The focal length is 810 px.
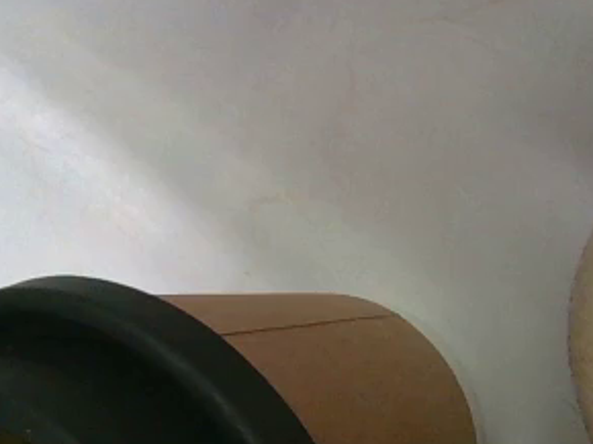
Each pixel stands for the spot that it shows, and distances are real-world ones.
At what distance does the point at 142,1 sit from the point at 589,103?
0.119 meters

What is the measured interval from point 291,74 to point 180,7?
3.9cm

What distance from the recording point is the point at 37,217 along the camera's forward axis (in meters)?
0.243

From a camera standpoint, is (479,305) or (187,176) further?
(187,176)

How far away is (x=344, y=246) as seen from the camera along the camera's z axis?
0.626 feet

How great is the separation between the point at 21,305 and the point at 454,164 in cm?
10.4

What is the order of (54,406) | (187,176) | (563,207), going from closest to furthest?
(54,406), (563,207), (187,176)

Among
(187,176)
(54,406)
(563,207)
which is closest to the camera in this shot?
(54,406)

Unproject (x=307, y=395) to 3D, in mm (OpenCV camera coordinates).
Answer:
(2, 25, 115)

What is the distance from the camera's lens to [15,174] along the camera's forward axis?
247mm

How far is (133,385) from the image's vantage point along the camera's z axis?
3.77 inches

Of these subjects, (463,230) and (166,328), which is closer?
(166,328)

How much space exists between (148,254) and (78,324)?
0.393 feet

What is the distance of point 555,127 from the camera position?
166mm

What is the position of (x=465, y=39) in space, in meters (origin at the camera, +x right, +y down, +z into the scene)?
(0.035, -0.038, 0.175)

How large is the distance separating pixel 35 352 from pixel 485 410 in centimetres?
10.8

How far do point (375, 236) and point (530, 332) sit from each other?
0.040 m

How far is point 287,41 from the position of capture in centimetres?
19.6

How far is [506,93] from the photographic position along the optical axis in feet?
0.562

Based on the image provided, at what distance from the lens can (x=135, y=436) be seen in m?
0.089

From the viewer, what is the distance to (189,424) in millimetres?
93

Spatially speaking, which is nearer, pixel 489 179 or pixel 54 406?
pixel 54 406

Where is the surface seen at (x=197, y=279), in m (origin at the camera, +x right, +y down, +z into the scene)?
(-0.027, 0.015, 0.213)
